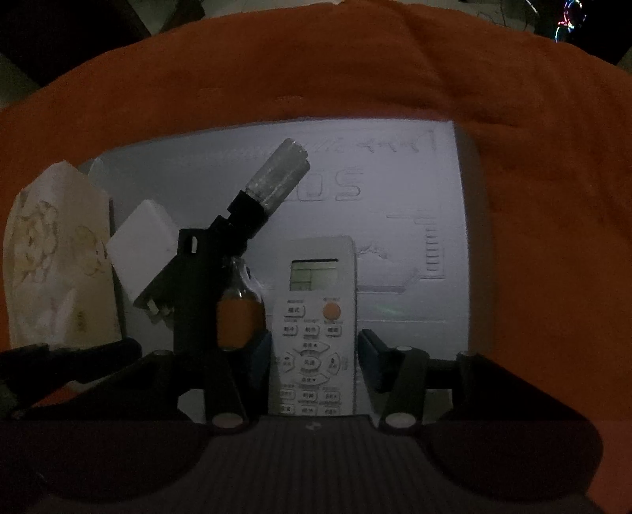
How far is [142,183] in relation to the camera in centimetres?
20.6

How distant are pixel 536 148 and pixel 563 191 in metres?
0.043

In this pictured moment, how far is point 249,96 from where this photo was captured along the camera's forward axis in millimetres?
221

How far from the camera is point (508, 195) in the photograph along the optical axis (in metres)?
0.181

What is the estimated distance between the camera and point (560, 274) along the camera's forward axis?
0.165 meters

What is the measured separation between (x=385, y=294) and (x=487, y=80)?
22.0 cm

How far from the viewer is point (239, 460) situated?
0.044 metres

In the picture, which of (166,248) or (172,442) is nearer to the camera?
(172,442)

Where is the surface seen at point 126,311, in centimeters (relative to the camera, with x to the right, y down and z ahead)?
(-14.8, 3.1, 18.8)

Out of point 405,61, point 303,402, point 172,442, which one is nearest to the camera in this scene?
point 172,442

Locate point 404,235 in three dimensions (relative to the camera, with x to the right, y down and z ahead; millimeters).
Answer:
(49, -20, 165)

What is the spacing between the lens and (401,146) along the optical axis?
17.5 cm

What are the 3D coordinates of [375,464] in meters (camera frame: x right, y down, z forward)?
(0.010, 0.035, 0.044)

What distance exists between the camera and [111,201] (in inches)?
8.21

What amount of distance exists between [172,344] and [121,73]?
357 mm

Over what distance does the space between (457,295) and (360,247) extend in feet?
0.205

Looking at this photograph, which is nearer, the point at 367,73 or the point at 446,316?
the point at 446,316

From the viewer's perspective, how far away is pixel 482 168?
186 mm

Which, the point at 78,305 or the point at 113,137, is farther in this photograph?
the point at 113,137

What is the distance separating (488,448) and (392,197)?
0.492 feet

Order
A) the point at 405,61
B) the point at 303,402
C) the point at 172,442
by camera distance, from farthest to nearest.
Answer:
the point at 405,61
the point at 303,402
the point at 172,442

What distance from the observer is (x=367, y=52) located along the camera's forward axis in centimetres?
21.3
